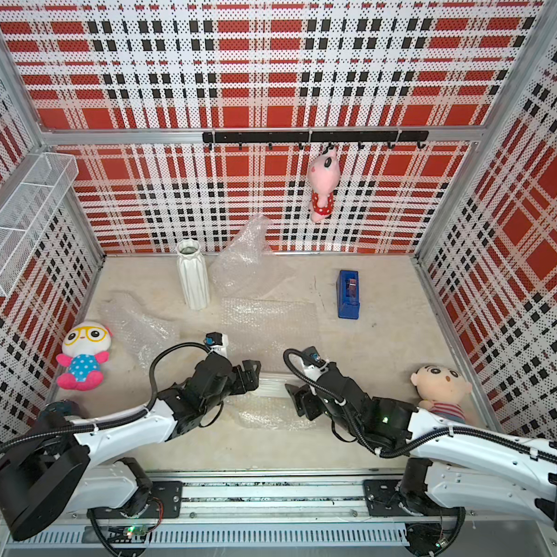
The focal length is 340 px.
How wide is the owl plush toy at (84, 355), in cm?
14.0
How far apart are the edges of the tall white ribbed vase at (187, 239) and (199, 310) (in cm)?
23.9
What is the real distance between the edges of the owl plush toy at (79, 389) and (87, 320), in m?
0.192
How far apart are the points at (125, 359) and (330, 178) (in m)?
0.759
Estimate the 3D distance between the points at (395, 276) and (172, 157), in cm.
84.0
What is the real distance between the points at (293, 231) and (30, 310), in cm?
85.3
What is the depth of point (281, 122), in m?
0.910
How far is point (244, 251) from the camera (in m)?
1.187
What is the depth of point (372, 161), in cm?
100.4
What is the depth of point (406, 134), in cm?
89.9
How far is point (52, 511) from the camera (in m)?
0.431
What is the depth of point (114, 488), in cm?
58.4
